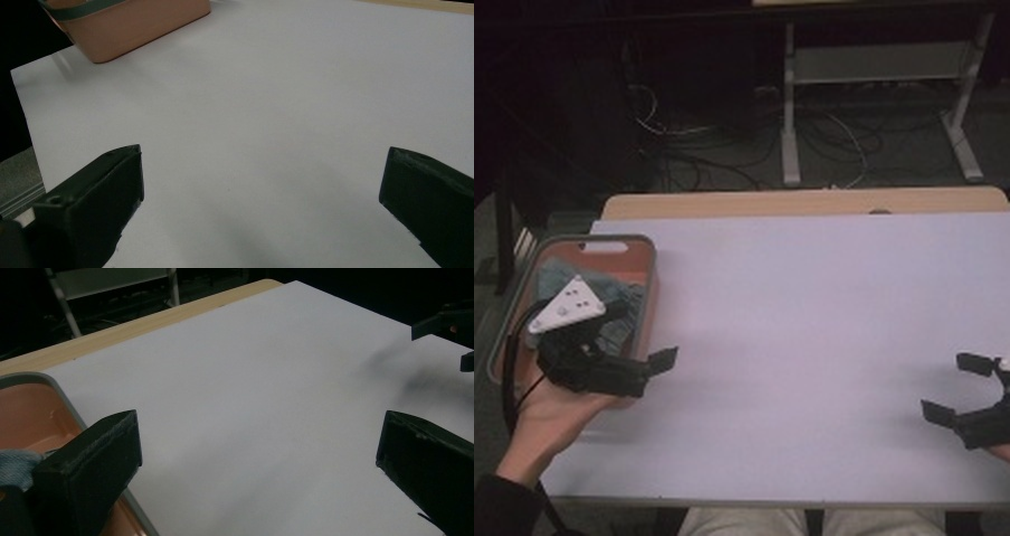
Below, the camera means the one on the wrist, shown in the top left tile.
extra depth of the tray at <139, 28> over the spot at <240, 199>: 21.7 cm
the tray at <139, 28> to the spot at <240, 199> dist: 35.4 cm
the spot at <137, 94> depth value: 32.0 cm
